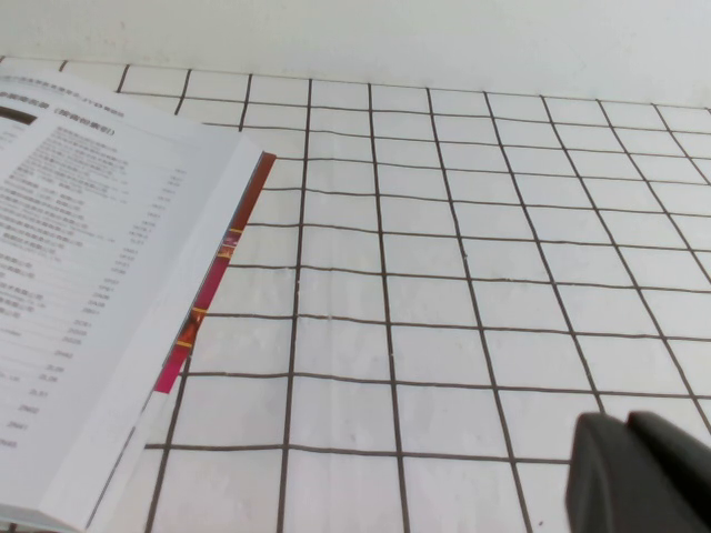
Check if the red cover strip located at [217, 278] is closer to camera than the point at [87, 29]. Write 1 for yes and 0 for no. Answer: 1
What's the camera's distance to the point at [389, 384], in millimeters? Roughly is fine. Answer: From where the picture was taken, the point at [389, 384] is about 316 mm away.
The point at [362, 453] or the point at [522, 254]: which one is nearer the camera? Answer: Looking at the point at [362, 453] and the point at [522, 254], what sits nearer the lens is the point at [362, 453].
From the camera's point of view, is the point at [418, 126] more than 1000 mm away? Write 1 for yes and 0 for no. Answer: 0
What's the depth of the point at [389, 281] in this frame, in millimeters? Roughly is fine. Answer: Measured from the camera, the point at [389, 281] is 372 mm away.
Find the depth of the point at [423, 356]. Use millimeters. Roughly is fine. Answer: The distance between the lens and the point at [423, 356] is 331 mm.
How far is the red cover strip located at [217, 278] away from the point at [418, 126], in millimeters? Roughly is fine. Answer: The estimated distance from the point at [418, 126] to the red cover strip located at [217, 278] is 227 mm.
